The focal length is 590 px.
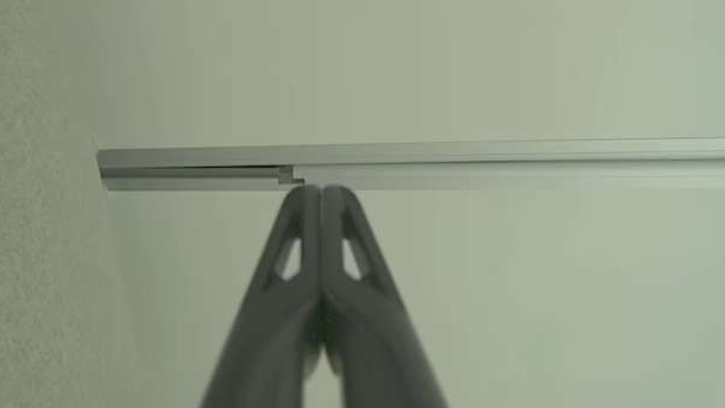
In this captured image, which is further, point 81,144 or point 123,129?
point 123,129

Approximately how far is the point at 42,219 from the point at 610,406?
841mm

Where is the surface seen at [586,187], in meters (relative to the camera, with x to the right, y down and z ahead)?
(0.271, -0.022, 0.713)

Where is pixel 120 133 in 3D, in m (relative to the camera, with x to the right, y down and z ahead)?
(-0.296, -0.087, 0.698)

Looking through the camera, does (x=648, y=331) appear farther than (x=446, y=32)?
Yes

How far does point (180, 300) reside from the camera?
82.3 centimetres

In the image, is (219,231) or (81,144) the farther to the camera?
(219,231)

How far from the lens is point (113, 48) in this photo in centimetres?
64.8

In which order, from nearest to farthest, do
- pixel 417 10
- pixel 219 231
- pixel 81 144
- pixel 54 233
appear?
1. pixel 54 233
2. pixel 81 144
3. pixel 417 10
4. pixel 219 231

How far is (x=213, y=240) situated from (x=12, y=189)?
1.654 feet

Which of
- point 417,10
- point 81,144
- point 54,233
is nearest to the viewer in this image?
point 54,233

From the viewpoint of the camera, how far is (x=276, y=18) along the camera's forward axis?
2.106 feet

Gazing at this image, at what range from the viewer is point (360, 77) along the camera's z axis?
68.1cm

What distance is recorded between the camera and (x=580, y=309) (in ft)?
2.640

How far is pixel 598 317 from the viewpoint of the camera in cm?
81.1

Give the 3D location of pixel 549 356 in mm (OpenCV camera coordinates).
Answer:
(262, 211, 840)

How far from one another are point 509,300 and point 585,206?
0.160m

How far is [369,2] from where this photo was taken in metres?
0.639

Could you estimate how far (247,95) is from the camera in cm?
68.5

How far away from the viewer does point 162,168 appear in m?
0.718

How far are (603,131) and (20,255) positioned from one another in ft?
2.033

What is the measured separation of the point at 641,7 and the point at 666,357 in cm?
49.2

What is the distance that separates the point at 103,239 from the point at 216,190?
13.65 inches
